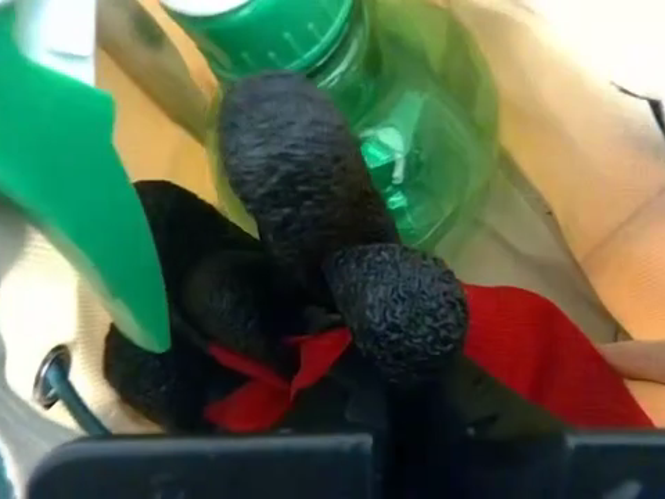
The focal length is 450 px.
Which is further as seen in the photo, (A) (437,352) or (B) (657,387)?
(B) (657,387)

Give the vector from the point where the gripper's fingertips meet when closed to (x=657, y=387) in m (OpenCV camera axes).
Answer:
(0.083, 0.020, 0.019)

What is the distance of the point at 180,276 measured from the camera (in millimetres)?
105

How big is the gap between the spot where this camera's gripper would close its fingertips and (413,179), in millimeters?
56

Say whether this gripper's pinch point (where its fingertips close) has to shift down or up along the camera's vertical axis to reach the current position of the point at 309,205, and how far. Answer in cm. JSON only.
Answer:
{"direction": "up", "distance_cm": 2.9}

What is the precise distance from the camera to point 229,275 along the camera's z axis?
10.2 centimetres

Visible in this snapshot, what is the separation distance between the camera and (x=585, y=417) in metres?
0.111

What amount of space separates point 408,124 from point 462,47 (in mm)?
34

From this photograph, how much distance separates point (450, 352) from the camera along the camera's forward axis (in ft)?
0.253

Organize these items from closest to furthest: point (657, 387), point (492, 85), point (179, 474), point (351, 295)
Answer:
point (179, 474)
point (351, 295)
point (657, 387)
point (492, 85)

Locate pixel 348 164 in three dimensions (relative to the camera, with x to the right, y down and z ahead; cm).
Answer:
(0.3, -1.7, 9.1)

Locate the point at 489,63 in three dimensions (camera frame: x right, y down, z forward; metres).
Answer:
(0.054, -0.063, 0.151)

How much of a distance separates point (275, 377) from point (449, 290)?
0.044 metres

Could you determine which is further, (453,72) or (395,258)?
(453,72)

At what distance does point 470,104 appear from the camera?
5.87 inches

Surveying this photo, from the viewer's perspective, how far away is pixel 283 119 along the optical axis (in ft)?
0.292

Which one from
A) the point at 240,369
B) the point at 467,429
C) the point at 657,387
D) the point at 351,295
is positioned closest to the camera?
the point at 467,429

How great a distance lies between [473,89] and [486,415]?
0.396 ft

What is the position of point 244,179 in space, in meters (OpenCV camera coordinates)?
(-0.017, -0.014, 0.089)

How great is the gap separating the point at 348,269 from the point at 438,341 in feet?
0.070

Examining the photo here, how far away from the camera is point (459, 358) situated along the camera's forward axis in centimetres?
7.9

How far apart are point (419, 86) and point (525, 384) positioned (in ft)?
0.324

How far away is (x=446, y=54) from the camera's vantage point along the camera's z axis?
0.498 ft

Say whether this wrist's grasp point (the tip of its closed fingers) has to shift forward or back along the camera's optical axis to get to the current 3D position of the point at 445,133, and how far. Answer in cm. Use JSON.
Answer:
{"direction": "forward", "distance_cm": 3.8}

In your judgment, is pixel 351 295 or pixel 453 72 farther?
pixel 453 72

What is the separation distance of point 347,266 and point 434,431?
0.033m

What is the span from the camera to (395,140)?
0.144 m
